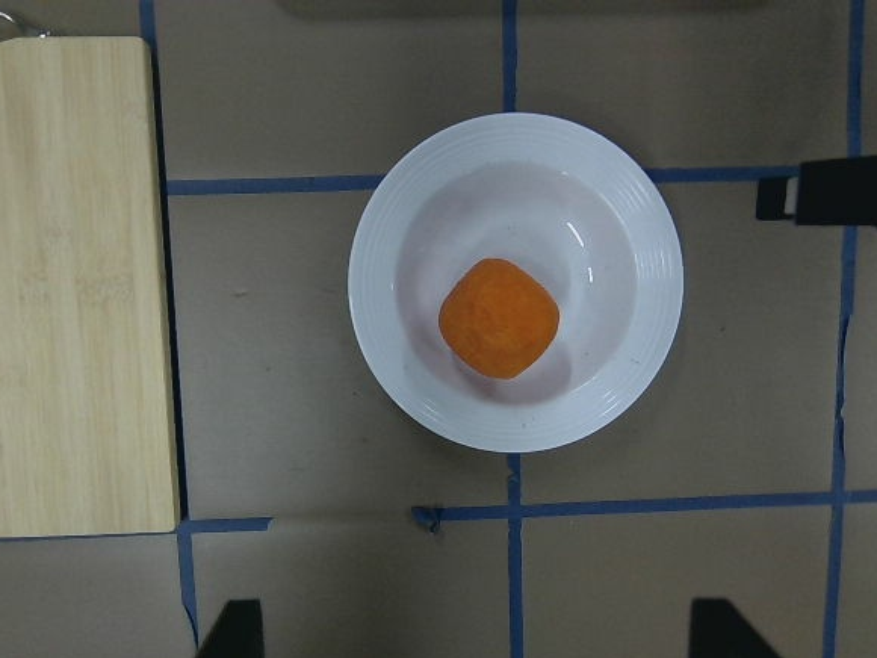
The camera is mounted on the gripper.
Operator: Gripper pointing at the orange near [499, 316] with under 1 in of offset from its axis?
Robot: No
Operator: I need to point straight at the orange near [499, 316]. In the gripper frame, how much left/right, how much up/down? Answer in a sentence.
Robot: Aligning the claw with the orange near [499, 316] in the gripper's frame takes 1.6 in right and 2.3 in up.
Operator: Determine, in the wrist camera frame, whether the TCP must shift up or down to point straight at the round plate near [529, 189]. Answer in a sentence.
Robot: Go up to aim at the round plate near [529, 189].
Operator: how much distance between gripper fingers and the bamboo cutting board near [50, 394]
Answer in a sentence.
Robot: Distance is 16.4 in.
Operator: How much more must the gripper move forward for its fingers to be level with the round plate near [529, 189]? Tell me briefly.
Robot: 12.9 in ahead.
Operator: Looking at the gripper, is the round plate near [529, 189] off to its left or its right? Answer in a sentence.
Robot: I'd say right.
